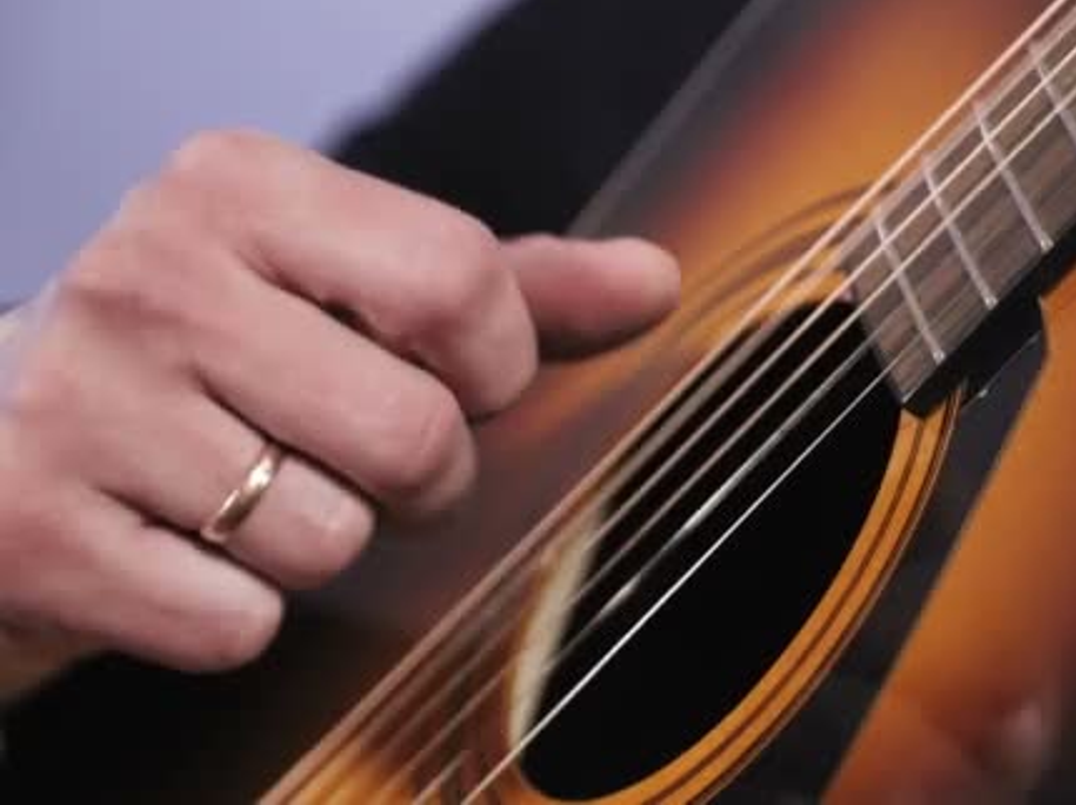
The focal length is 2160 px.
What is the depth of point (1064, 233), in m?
0.635
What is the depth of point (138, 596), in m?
0.662
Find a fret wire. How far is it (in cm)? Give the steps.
Position in the image: (1009, 178)
Edge pixels: (972, 103), (1049, 251)
Span in pixels = √((1049 - 972)² + (251 - 103)²) = 167 px
Real span ≈ 5.0 cm
Depth = focal length × real span / span in pixels = 2160 × 5.0 / 167 = 64.7 cm
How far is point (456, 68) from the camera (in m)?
0.976
